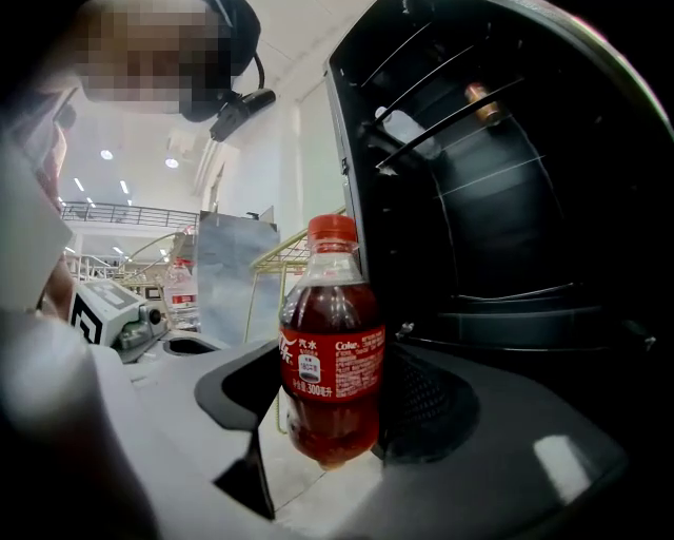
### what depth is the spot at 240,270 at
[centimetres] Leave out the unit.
85.0

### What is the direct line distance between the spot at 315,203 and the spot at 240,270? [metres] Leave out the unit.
0.709

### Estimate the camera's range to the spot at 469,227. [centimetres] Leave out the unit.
31.6

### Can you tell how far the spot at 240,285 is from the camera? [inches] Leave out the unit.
33.0

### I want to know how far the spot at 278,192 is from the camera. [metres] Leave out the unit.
1.116

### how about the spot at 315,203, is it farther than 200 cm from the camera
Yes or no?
no

